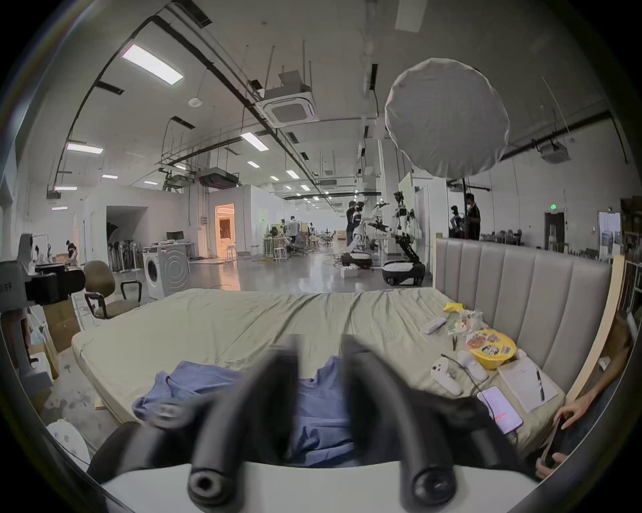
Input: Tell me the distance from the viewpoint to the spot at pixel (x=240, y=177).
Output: around 23.9 feet
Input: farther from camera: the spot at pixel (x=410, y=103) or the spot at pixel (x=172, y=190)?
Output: the spot at pixel (x=172, y=190)
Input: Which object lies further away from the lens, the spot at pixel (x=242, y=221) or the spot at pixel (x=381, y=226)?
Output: the spot at pixel (x=242, y=221)
